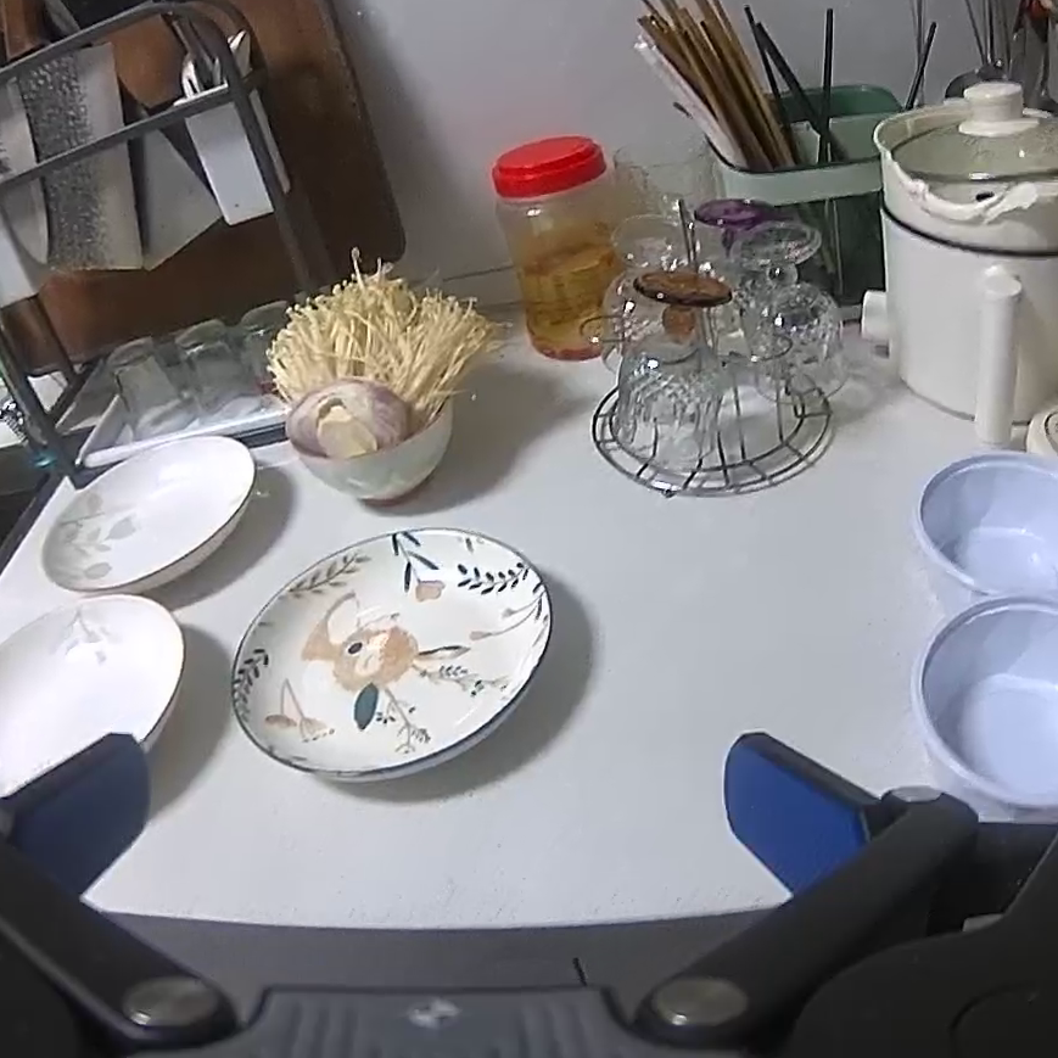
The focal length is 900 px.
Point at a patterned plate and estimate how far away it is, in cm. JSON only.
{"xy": [391, 653], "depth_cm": 51.9}
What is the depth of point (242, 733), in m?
0.508
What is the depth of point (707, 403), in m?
0.530
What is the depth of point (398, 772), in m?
0.428
